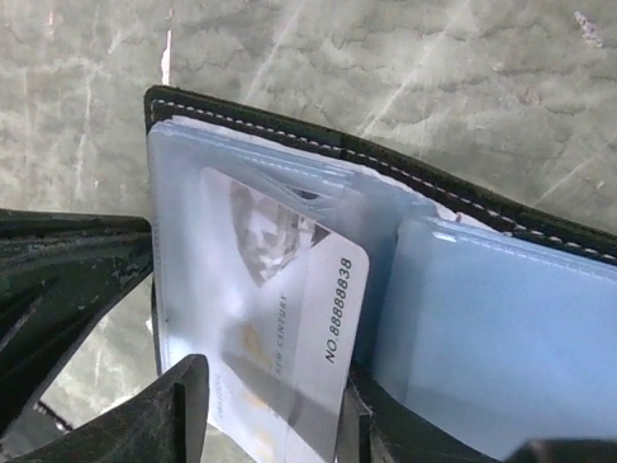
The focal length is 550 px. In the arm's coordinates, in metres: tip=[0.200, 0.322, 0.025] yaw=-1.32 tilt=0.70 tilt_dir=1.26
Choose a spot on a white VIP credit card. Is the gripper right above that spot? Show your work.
White VIP credit card: pixel (264, 307)
Spot straight below the gripper: (270, 370)
Error right in the image ≈ 0.003 m
Error up in the image ≈ 0.024 m
Image right, in the arm's axes = (cos(yaw), sin(yaw)) = (cos(-1.32), sin(-1.32)) = (0.248, -0.969)
Image up, in the arm's axes = (-sin(yaw), cos(yaw)) = (0.969, 0.248)
Move = error right * image right + error up * image up = 0.003 * (0.248, -0.969) + 0.024 * (0.969, 0.248) = (0.024, 0.003) m
Goal = tip + move = (0.200, 0.322) + (0.024, 0.003) = (0.224, 0.325) m
Length of the move = sqrt(0.024^2 + 0.003^2) = 0.024 m
Lined up (within 0.02 m)? 0.024 >= 0.02, so no
